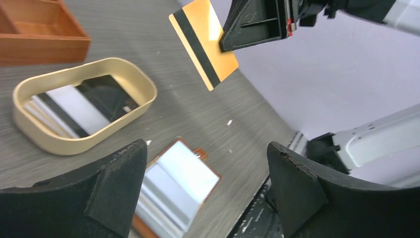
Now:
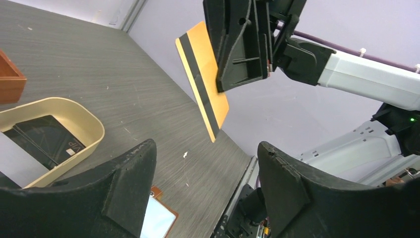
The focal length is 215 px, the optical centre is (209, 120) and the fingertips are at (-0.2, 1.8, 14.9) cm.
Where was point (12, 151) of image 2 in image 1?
[83, 104]
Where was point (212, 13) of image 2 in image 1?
out of view
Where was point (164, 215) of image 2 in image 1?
[208, 175]
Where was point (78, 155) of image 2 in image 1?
[132, 113]
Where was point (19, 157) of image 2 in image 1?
[88, 109]
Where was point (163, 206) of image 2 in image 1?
[207, 167]
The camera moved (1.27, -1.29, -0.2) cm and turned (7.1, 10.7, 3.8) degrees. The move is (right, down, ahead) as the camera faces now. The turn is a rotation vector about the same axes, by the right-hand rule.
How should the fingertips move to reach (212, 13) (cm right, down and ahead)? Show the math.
Same point in image 1: out of view, so can't triangulate
Depth by eye ≈ 22.9 cm
Right of the camera = (x − centre x) × depth / focal length = (212 − 209) × 22.9 / 215 = 0.3 cm
Down from the camera = (y − centre y) × depth / focal length = (13 − 120) × 22.9 / 215 = -11.4 cm
Offset = (right, down, depth) − fingertips = (0.3, -11.4, 22.9) − (-0.2, 1.8, 14.9) = (0.5, -13.2, 8.0) cm
Would the fingertips close on that exact spot? no
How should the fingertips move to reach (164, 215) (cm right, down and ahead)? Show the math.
Same point in image 1: (208, 175)
Lens distortion: small
Without the rotation = (208, 175) rotated by (-7.1, -10.7, -3.8) degrees = (171, 207)
Shift in y = 207 − 215 = -8 px, too small to triangulate
Depth by eye ≈ 33.6 cm
Right of the camera ≈ -7.2 cm
Down from the camera ≈ 15.0 cm
Offset = (right, down, depth) − fingertips = (-7.2, 15.0, 33.6) − (-0.2, 1.8, 14.9) = (-7.0, 13.2, 18.7) cm
Would the fingertips close on that exact spot? no
